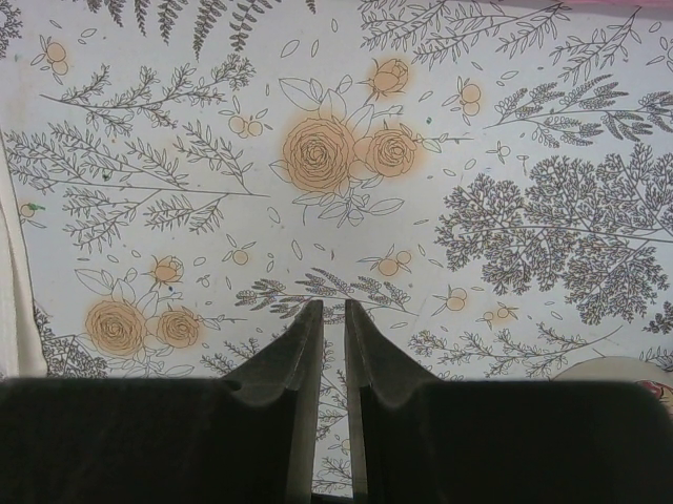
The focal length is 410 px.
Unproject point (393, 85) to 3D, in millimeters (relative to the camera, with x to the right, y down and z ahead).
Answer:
(31, -93, 223)

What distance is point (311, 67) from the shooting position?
222mm

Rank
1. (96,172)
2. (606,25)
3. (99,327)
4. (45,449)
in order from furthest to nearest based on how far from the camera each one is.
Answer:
(99,327) > (96,172) > (606,25) > (45,449)

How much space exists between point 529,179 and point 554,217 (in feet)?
0.092

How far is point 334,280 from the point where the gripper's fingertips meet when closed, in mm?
104

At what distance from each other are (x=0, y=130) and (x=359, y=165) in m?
0.208

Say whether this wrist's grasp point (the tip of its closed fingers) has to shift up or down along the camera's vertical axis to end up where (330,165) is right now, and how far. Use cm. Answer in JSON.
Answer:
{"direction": "up", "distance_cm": 7.1}

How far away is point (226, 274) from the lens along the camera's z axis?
254 mm

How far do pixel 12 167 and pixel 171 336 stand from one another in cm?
13.7

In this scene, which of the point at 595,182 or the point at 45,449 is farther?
the point at 595,182

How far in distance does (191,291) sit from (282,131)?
113 millimetres

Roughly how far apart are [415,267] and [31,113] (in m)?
0.239

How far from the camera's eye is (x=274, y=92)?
8.88 inches

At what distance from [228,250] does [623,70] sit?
0.239m

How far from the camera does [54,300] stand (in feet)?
0.861

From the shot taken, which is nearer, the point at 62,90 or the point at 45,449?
the point at 45,449

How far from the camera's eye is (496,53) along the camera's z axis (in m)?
0.216

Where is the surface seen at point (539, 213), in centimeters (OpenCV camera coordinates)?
(11.7, -2.5, 23.8)

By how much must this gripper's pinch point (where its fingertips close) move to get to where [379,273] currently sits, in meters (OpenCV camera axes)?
(0.027, -0.009, 0.101)

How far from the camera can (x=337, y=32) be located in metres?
0.217

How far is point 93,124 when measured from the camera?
0.765 ft

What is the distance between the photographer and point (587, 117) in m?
0.223

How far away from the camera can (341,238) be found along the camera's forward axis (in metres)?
0.246

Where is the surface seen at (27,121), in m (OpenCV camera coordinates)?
(-0.177, -0.078, 0.234)

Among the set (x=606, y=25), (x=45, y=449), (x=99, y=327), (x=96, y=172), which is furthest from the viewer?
(x=99, y=327)

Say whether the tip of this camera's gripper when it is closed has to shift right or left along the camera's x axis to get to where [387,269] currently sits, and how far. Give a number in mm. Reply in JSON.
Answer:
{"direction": "right", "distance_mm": 32}

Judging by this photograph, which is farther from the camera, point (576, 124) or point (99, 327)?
point (99, 327)
